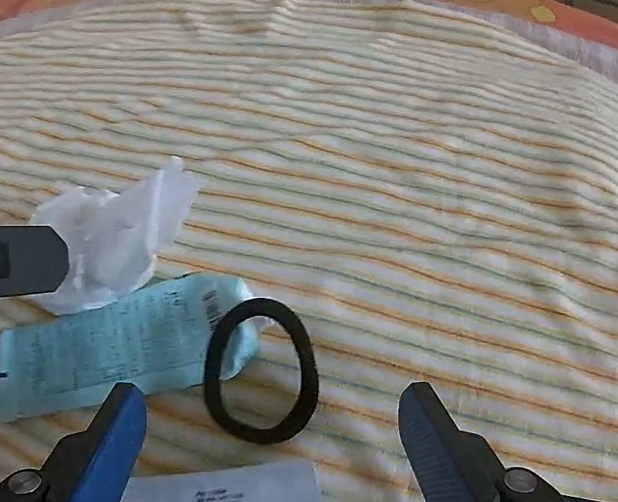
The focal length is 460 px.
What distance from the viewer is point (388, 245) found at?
165 millimetres

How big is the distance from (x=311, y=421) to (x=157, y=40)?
0.816ft

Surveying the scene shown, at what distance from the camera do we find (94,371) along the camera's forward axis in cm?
13.5

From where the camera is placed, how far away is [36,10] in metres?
0.384

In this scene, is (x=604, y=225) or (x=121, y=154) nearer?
(x=604, y=225)

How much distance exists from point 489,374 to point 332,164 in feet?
0.339

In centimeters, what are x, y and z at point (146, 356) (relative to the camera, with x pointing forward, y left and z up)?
(13.6, 5.1, -3.3)

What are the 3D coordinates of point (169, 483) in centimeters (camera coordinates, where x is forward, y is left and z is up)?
(11.9, 4.0, -6.8)

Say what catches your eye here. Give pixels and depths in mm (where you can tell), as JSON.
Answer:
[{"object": "blue packet", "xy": [109, 348], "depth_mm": 138}, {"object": "plastic bag", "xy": [117, 236], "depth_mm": 112}, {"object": "black ring", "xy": [259, 371]}]

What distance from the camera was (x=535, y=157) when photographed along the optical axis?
0.190 m

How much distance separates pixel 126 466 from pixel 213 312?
58mm

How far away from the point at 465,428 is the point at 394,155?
0.373 feet

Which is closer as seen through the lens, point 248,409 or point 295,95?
point 248,409

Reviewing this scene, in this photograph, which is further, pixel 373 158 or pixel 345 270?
pixel 373 158

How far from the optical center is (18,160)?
20.5cm

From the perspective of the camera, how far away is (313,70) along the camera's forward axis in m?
0.230

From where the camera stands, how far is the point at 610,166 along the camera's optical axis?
187 mm

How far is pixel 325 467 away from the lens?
0.400ft
